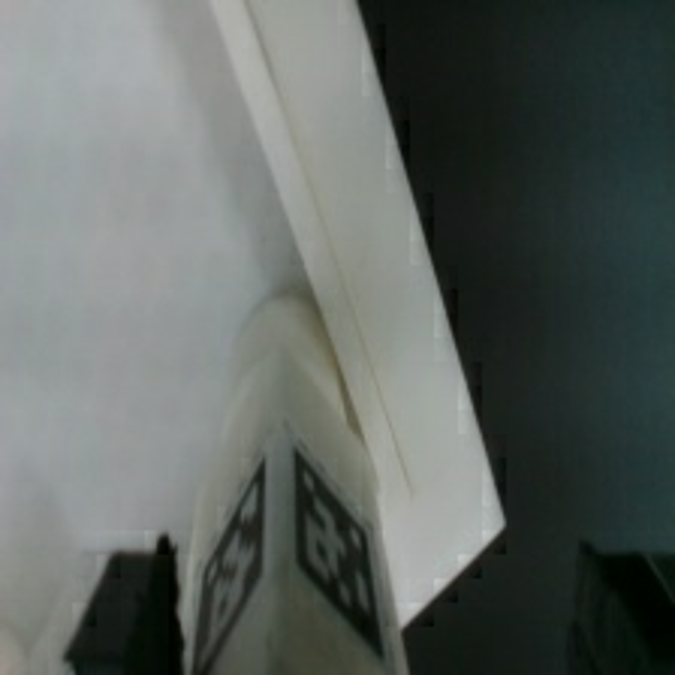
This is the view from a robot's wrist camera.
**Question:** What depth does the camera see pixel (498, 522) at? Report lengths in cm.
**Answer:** Roughly 13.6 cm.

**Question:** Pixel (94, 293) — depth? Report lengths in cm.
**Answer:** Roughly 13.7 cm.

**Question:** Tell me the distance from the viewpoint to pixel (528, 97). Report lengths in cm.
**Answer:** Roughly 14.3 cm.

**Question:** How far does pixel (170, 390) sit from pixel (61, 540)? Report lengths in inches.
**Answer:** Roughly 1.8 in.

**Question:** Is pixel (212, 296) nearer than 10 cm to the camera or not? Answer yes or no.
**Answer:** No.

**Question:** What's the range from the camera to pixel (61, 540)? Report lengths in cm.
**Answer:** Roughly 15.0 cm.

